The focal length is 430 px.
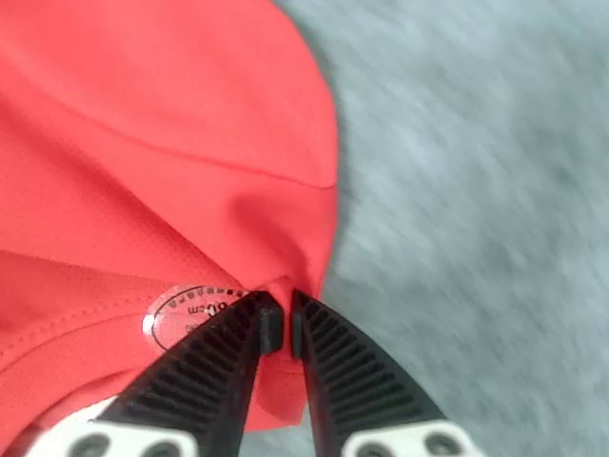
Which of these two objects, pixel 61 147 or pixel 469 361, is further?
pixel 469 361

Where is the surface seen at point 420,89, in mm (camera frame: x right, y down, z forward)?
(29, -37, 116)

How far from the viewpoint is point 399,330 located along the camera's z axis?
0.136 metres

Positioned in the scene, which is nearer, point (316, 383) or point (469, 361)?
point (316, 383)

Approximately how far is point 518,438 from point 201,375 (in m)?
0.122

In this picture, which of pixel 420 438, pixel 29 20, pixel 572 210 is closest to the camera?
pixel 420 438

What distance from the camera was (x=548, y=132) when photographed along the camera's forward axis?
0.121 meters

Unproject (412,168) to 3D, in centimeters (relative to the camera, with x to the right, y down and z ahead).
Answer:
(2.8, -1.7, 12.2)

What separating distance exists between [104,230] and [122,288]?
0.063ft

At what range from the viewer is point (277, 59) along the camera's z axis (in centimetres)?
10.8

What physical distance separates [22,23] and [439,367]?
151 mm

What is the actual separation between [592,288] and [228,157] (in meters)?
0.119

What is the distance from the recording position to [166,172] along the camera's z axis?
0.379 ft

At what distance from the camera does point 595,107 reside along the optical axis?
12.0 cm

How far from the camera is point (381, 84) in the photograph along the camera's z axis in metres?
0.114

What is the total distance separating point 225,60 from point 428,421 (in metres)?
0.094

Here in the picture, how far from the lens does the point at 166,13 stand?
0.345 ft

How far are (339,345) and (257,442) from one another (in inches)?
2.42

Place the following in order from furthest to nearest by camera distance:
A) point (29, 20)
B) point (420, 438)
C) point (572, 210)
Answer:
point (572, 210) → point (29, 20) → point (420, 438)

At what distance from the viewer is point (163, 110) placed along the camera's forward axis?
112mm

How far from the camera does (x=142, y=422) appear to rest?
0.078 meters

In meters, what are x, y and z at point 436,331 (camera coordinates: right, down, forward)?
(0.039, 0.033, 0.137)
